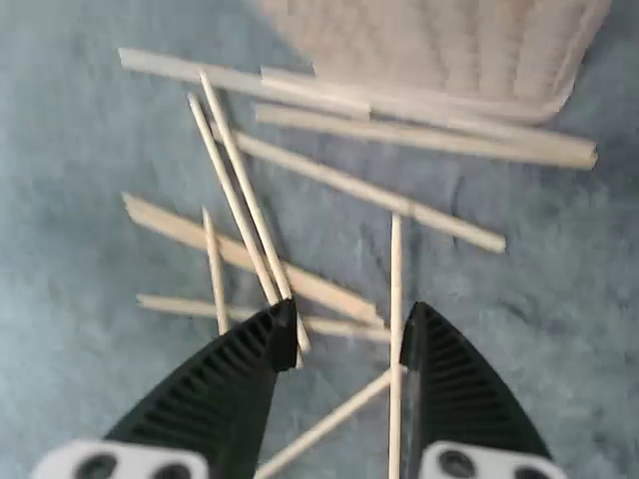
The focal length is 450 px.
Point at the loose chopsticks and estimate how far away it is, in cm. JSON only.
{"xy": [359, 190], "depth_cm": 26.1}
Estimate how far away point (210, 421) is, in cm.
8.5
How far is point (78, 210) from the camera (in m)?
0.34
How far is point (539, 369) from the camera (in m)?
0.23
